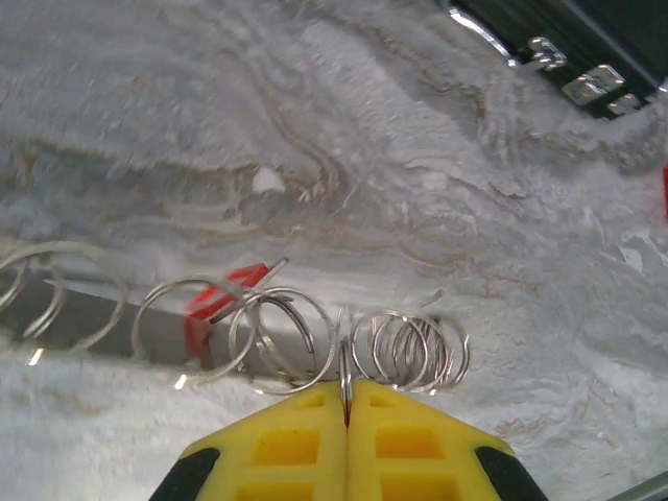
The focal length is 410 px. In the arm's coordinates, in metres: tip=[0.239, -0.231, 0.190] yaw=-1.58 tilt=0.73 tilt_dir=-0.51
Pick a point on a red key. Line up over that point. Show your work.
Red key: at (198, 329)
Spot straight below the gripper: (234, 354)
Error right in the picture ≈ -0.022 m
Error up in the picture ≈ 0.016 m
Picture right, in the arm's axes = (cos(yaw), sin(yaw)) = (cos(-1.58), sin(-1.58)) = (-0.009, -1.000)
Picture up, in the arm's axes = (-sin(yaw), cos(yaw)) = (1.000, -0.009)
Move = error right × picture right + error up × picture up = -0.022 × (-0.009, -1.000) + 0.016 × (1.000, -0.009) = (0.016, 0.022) m
Goal = tip + move = (0.239, -0.231) + (0.016, 0.022) = (0.255, -0.209) m
Distance to move = √(0.016² + 0.022²) = 0.027 m
Already lined up (within 0.02 m)? 0.027 ≥ 0.02, so no
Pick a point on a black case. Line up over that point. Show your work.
Black case: at (601, 49)
Spot straight below the gripper: (234, 354)
Error right in the picture ≈ 0.267 m
Error up in the picture ≈ 0.234 m
Picture right, in the arm's axes = (cos(yaw), sin(yaw)) = (cos(-1.58), sin(-1.58)) = (-0.009, -1.000)
Picture up, in the arm's axes = (-sin(yaw), cos(yaw)) = (1.000, -0.009)
Move = error right × picture right + error up × picture up = 0.267 × (-0.009, -1.000) + 0.234 × (1.000, -0.009) = (0.232, -0.269) m
Goal = tip + move = (0.239, -0.231) + (0.232, -0.269) = (0.471, -0.500) m
Distance to move = √(0.232² + (-0.269)²) = 0.355 m
Already lined up (within 0.02 m)? 0.355 ≥ 0.02, so no
